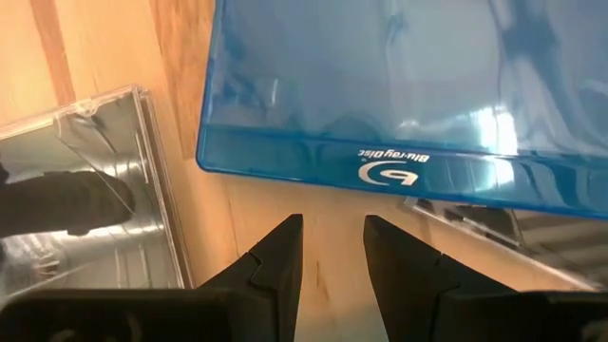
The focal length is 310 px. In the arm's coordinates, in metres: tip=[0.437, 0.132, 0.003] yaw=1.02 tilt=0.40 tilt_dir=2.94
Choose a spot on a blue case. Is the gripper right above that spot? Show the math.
Blue case: at (431, 99)
Going straight down, the gripper lands at: (336, 220)
Offset right in the picture ≈ 0.033 m
Offset up in the picture ≈ 0.045 m
Picture right, in the arm's axes = (cos(yaw), sin(yaw)) = (cos(1.02), sin(1.02)) = (0.523, 0.852)
Picture up, in the arm's axes = (-sin(yaw), cos(yaw)) = (-0.852, 0.523)
Move = offset right × picture right + offset up × picture up = 0.033 × (0.523, 0.852) + 0.045 × (-0.852, 0.523) = (-0.021, 0.052) m
Goal = tip + move = (0.437, 0.132) + (-0.021, 0.052) = (0.416, 0.184) m
Distance to move = √((-0.021)² + 0.052²) = 0.056 m
Lined up (within 0.02 m)? 0.056 ≥ 0.02, so no
